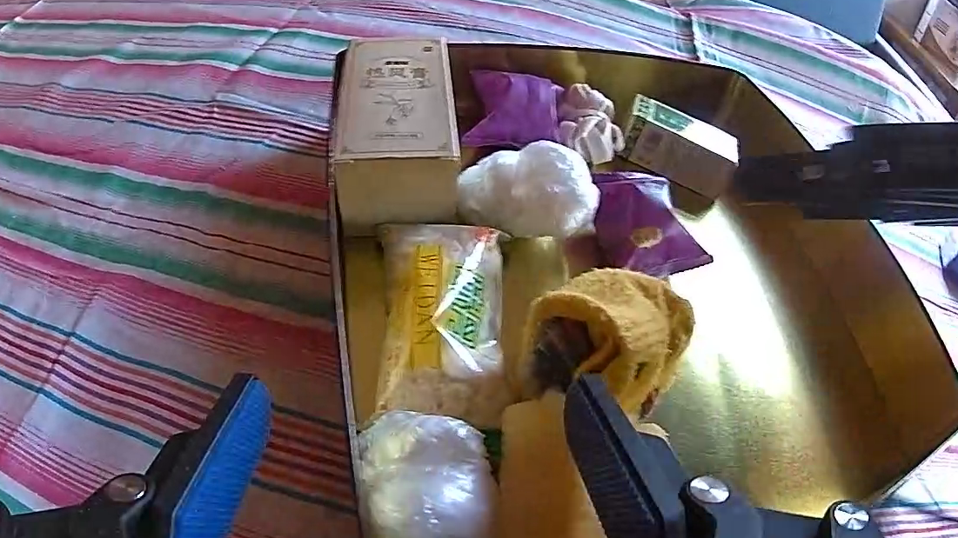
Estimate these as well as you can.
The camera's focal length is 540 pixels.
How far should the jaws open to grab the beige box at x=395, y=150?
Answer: Maybe 51 mm.
